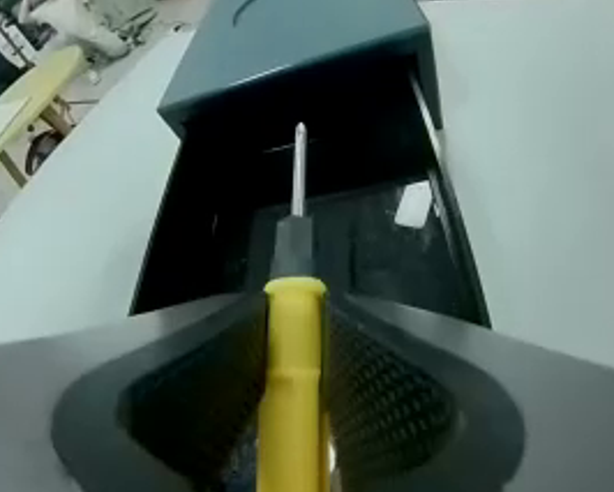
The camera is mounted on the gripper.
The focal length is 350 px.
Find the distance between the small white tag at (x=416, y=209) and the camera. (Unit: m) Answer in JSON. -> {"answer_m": 0.169}
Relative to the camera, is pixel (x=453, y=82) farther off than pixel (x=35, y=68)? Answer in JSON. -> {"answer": false}
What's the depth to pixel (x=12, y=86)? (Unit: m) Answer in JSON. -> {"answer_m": 0.953}
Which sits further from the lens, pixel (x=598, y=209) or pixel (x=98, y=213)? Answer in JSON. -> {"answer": "pixel (x=98, y=213)"}
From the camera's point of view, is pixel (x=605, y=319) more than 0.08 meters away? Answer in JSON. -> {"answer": true}
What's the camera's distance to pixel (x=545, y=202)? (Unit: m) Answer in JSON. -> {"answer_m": 0.147}
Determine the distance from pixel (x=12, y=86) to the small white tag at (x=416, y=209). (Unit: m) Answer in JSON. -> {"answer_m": 1.472}
